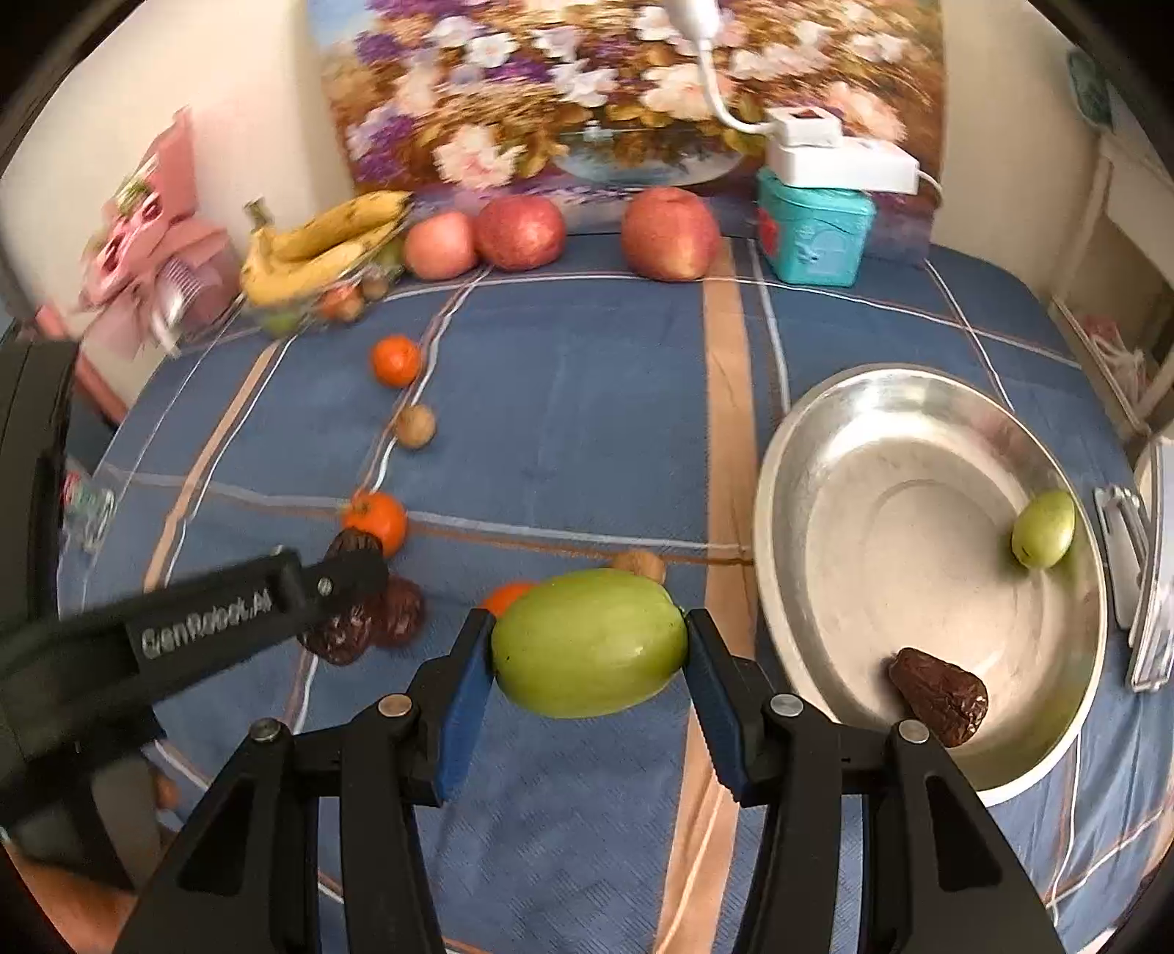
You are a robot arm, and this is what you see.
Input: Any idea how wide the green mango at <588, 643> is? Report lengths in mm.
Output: around 48 mm
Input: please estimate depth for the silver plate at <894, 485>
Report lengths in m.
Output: around 0.205 m
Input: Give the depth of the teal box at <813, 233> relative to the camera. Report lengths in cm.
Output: around 25.5 cm
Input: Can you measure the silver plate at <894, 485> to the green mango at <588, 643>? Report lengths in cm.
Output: around 20.4 cm
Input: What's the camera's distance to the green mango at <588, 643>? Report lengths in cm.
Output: around 9.9 cm
